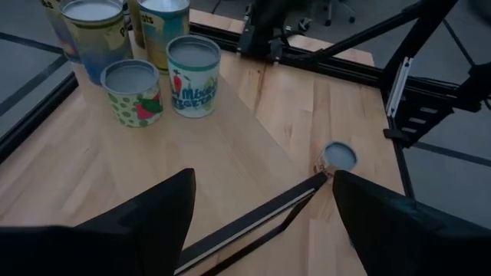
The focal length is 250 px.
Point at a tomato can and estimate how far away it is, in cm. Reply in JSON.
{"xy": [64, 38], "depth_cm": 34.0}
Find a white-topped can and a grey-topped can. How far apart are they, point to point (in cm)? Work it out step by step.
White-topped can: pixel (193, 52), depth ≈ 30.5 cm
Grey-topped can: pixel (130, 76), depth ≈ 29.2 cm
Offset across the image ≈ 7.9 cm
Depth offset = 30.5 − 29.2 = 1.3 cm
Distance = √(offset across the image² + depth offset²) = √(7.9² + 1.3²) = 8.0 cm
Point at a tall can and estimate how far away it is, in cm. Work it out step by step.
Location: (94, 19)
Edge pixels: (76, 44), (124, 24)
Size in pixels = √((124 − 76)² + (44 − 24)²) = 52 px
True size ≈ 6.1 cm
Depth = focal length × true size ÷ size in pixels = 250 × 6.1 ÷ 52 = 29.3 cm
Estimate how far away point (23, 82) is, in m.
1.615
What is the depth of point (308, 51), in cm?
72.9
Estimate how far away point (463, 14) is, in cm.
350.2
